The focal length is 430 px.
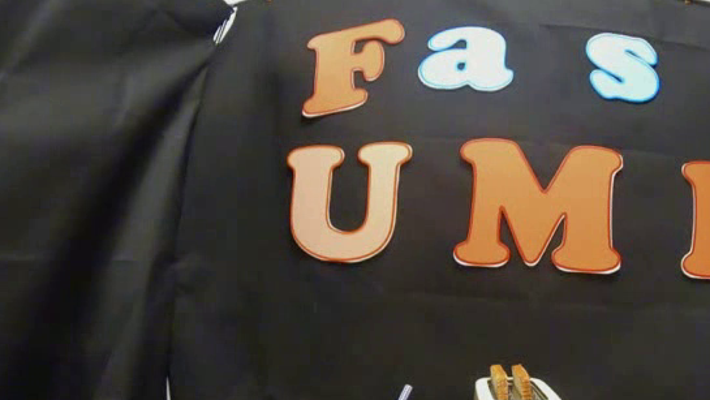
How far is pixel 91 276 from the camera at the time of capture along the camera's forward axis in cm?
77.2

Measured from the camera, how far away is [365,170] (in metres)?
0.933

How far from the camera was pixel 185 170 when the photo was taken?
3.403 ft

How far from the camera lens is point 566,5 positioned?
98.7cm

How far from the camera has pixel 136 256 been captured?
871mm

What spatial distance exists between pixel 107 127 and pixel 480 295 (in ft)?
2.927

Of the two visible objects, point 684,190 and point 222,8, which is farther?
point 222,8

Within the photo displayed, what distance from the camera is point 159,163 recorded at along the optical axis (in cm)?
97.6

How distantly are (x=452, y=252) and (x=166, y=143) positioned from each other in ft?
2.474

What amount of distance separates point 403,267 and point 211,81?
80.3cm

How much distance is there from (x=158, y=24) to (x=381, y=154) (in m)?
0.752

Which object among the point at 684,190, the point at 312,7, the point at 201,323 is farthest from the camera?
the point at 312,7

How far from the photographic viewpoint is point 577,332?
69.8 centimetres

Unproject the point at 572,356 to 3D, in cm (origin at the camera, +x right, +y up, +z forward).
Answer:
(41.2, -33.7, 68.7)

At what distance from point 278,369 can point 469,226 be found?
55.5 centimetres

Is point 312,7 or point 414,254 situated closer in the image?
point 414,254

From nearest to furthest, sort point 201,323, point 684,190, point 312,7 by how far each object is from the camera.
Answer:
point 684,190
point 201,323
point 312,7

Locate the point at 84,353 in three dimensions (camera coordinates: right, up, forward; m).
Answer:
(-0.589, -0.323, 0.707)

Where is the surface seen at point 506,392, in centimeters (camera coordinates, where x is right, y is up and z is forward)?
(19.9, -29.8, 49.6)

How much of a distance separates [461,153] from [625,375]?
24.82 inches

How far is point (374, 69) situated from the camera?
103.4cm

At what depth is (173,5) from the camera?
101.9 cm
